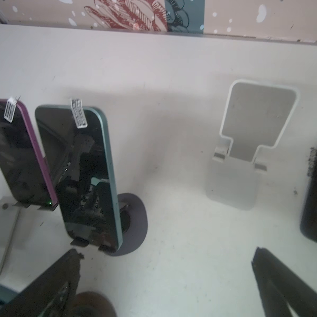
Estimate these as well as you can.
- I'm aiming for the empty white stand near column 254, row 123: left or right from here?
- Right.
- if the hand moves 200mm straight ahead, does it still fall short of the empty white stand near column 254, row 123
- No.
